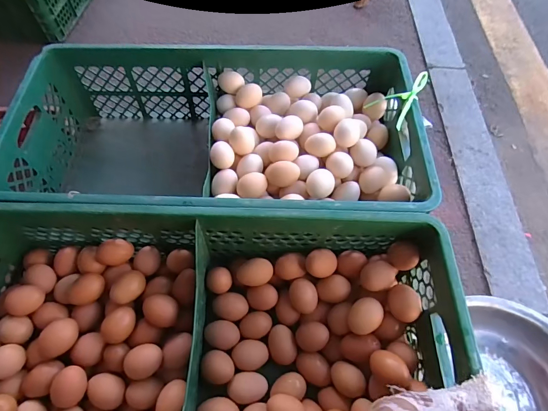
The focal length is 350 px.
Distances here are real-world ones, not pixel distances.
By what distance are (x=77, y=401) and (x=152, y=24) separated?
116.6cm

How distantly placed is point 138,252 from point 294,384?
0.296 metres

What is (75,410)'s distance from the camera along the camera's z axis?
443 millimetres

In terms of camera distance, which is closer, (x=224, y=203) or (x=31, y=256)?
(x=224, y=203)

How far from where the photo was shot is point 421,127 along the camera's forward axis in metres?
0.539

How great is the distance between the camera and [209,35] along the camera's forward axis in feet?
3.722

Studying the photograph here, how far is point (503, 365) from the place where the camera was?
28.08 inches

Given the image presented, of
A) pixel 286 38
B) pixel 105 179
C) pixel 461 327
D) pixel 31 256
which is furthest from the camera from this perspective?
pixel 286 38

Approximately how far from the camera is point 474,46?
1229 millimetres

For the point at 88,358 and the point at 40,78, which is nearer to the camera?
the point at 88,358

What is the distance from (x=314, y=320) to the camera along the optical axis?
1.760 ft

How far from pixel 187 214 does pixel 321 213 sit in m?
0.176

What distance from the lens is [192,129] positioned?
72.1cm

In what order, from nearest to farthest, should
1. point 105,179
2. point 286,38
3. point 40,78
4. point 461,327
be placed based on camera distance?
point 461,327 < point 40,78 < point 105,179 < point 286,38

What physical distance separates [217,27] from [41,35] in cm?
55.1

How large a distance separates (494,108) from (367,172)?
77.2 cm

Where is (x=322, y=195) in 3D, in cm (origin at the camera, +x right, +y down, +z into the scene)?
(7.3, -1.5, 54.5)

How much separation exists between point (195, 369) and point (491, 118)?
3.542 feet

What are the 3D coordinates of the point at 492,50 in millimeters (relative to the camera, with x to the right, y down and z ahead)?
(714, -510, 1214)

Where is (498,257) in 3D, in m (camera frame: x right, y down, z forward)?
(0.495, 0.115, 0.823)

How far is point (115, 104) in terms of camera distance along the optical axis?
70.2 centimetres

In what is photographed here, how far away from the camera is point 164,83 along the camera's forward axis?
0.660 m

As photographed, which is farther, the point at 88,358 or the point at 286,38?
the point at 286,38
